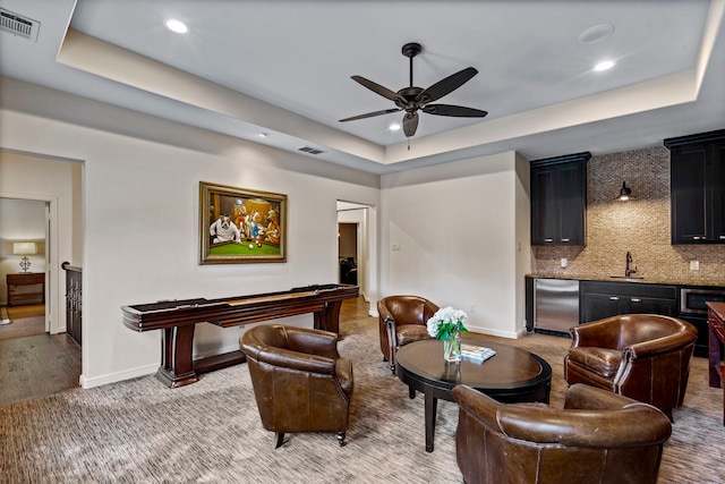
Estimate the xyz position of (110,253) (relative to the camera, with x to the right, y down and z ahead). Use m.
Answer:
(-2.62, 0.12, 3.58)

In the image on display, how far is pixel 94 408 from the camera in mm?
3012

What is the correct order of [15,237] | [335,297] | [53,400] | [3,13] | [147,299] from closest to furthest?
[3,13] < [53,400] < [147,299] < [335,297] < [15,237]

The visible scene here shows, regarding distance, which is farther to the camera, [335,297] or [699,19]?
[335,297]

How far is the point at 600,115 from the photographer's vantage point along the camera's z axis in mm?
3959

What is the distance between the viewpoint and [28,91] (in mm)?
3143

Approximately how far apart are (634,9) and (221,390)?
4793 millimetres

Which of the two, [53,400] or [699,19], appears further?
[53,400]

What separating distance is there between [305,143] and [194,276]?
2.31m

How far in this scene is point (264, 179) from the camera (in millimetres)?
4988

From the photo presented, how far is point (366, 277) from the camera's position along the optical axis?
9.41 metres

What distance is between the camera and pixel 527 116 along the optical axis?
4.52 meters

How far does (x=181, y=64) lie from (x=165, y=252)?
2023 mm

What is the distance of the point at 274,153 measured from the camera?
16.8 ft

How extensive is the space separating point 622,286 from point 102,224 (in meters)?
6.52

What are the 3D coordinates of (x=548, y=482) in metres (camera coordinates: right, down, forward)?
(0.75, 0.97, 1.39)

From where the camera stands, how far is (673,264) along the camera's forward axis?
194 inches

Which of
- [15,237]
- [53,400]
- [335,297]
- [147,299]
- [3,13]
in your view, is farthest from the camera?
[15,237]

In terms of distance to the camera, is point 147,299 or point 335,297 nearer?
point 147,299

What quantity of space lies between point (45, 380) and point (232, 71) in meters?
3.77

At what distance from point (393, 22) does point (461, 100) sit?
1.72 meters

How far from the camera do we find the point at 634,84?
373 cm

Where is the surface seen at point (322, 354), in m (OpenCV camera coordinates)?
(-0.34, 0.96, 2.95)
